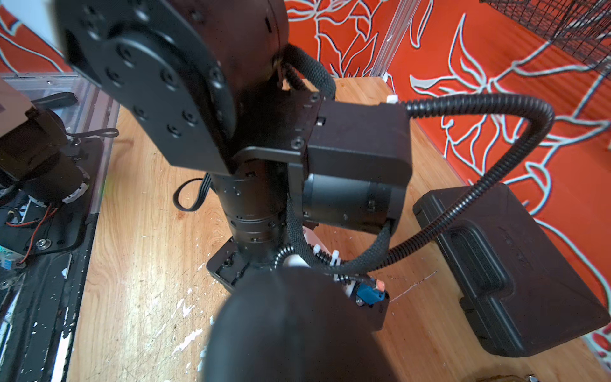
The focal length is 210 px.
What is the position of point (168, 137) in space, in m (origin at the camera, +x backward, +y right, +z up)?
(-0.099, -0.061, 0.021)

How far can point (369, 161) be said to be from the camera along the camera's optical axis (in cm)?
9.9

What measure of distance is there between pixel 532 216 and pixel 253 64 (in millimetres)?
583

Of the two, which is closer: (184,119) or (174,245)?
(184,119)

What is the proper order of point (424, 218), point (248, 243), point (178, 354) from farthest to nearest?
point (424, 218) → point (178, 354) → point (248, 243)

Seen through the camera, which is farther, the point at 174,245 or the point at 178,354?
the point at 174,245

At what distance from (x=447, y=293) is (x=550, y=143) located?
31.1 centimetres

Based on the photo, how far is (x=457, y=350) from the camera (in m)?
0.312

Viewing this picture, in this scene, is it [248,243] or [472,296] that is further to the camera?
[472,296]

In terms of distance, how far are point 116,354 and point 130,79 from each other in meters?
0.321

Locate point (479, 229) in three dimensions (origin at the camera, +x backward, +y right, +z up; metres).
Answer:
(-0.351, 0.296, -0.067)

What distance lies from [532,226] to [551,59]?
10.59 inches

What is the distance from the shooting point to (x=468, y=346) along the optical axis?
1.038ft

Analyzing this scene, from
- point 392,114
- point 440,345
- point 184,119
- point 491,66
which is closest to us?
point 184,119

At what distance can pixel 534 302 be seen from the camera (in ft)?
0.978

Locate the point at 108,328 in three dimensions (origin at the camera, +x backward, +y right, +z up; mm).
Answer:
(-265, -236, -164)

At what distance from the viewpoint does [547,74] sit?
0.370 meters

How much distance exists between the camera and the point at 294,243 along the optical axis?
16.4cm

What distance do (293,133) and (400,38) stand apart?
73.1 cm

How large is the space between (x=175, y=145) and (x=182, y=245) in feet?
0.910

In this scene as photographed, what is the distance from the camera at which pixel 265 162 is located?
128 mm

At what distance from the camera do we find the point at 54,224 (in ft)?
1.017

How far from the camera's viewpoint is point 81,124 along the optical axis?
416 millimetres
